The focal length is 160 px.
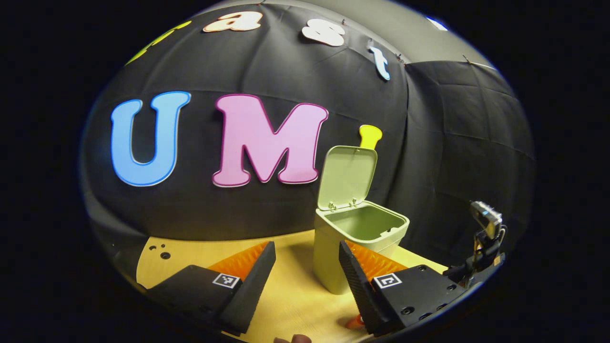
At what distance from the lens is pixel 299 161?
1.630ft

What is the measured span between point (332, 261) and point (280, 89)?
22.06 inches

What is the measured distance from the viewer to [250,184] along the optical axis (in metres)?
0.450

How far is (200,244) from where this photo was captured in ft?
1.491

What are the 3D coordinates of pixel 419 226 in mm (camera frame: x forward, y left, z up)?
(714, -720, -374)

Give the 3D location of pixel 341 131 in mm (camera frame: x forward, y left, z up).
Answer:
(551, -138, 185)

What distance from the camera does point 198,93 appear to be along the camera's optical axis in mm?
281

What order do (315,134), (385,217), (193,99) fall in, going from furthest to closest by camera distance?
(315,134) → (385,217) → (193,99)

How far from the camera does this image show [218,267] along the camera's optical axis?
0.077 m

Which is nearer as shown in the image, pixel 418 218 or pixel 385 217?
pixel 385 217

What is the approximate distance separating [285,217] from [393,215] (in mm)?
383

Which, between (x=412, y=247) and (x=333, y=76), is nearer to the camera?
(x=333, y=76)

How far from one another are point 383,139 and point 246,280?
834 millimetres

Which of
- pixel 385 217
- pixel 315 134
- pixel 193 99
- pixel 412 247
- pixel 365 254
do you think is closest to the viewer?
pixel 365 254

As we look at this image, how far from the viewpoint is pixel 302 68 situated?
409 mm

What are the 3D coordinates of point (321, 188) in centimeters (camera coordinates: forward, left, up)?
(38.3, -4.1, -4.3)

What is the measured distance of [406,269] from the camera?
65 millimetres

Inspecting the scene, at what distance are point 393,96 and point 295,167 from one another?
2.603ft

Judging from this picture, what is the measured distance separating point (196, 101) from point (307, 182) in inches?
18.32

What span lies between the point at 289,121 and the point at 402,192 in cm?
84.9

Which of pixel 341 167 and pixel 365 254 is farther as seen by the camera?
pixel 341 167

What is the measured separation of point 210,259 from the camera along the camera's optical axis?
39.4 centimetres

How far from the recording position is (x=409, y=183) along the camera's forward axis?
812 millimetres
